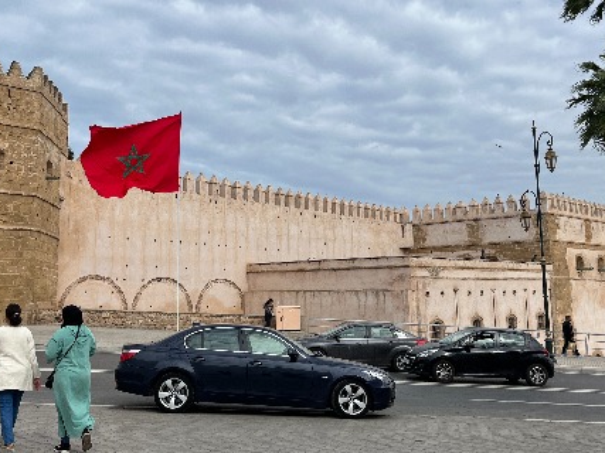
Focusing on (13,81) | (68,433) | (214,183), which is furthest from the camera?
(214,183)

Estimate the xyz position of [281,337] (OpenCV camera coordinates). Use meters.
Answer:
(-0.34, 1.79, 10.63)

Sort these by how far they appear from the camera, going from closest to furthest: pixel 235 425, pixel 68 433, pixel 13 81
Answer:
1. pixel 68 433
2. pixel 235 425
3. pixel 13 81

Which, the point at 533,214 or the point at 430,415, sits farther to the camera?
the point at 533,214

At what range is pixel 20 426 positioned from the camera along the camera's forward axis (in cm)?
858

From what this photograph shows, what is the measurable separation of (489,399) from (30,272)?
2130 cm

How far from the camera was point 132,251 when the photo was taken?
3269 centimetres

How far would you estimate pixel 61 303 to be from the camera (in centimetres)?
3010

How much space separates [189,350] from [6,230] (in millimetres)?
20191

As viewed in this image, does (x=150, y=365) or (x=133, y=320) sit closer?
(x=150, y=365)

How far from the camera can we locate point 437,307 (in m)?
30.9

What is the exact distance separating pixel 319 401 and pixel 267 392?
0.83 m

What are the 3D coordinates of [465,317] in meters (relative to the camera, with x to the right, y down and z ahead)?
(7.93, 4.46, 32.56)

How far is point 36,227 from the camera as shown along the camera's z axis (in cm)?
2823

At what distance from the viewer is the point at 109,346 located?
67.9 feet

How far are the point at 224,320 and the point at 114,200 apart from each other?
324 inches

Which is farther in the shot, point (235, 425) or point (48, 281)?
point (48, 281)

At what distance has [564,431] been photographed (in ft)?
31.5

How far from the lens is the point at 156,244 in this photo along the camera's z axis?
3357 centimetres

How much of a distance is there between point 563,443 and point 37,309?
24677 mm

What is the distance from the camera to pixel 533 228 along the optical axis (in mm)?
41446

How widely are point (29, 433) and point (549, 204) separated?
3895 centimetres

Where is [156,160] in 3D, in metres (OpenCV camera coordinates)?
(-4.40, -1.99, 19.76)
